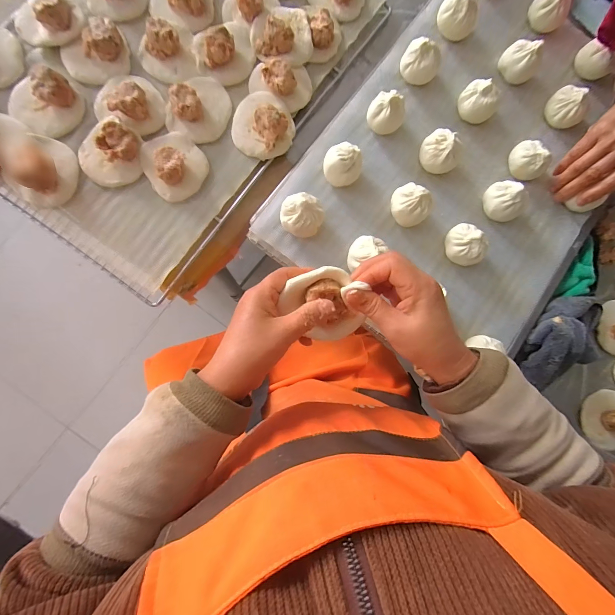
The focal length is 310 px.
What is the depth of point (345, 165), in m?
0.389
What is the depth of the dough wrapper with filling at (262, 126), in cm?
42.8
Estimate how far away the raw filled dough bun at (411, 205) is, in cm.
41.9
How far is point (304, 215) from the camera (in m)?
0.374
